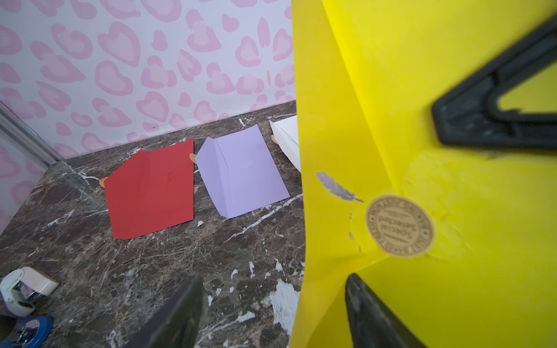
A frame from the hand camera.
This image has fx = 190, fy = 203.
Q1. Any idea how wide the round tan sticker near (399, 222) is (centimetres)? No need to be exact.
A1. It measures about 2 centimeters.

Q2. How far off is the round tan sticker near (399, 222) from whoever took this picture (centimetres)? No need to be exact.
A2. Maybe 8 centimeters.

